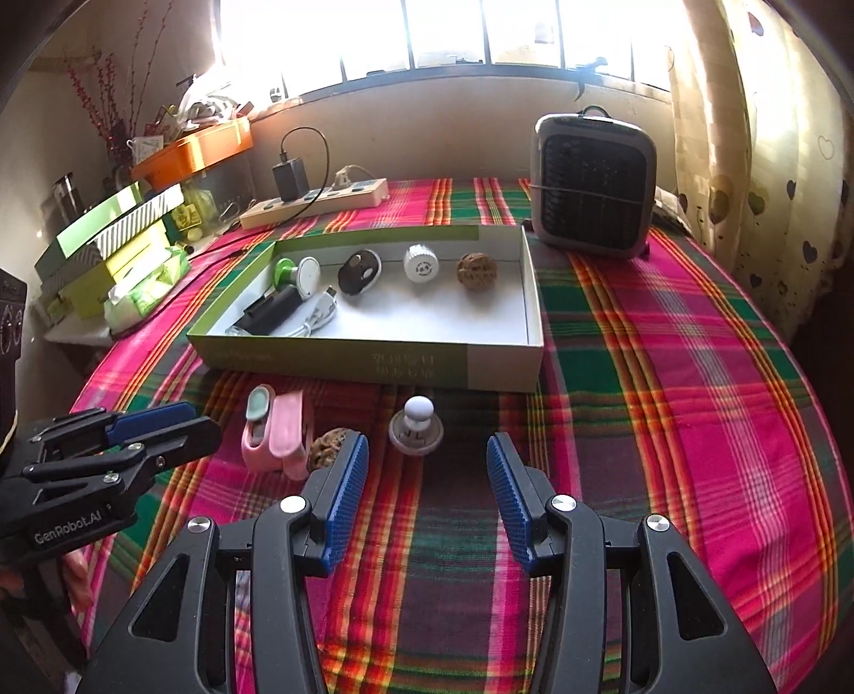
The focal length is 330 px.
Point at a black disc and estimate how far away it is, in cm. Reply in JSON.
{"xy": [361, 271], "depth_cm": 25.2}
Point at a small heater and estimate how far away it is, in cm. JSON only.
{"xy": [593, 187], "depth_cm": 22.7}
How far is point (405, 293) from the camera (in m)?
0.25
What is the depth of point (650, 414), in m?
0.15
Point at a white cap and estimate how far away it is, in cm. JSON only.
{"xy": [420, 263], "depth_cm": 24.8}
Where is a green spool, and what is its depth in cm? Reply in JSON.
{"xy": [297, 273], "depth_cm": 24.6}
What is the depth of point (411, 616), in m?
0.10
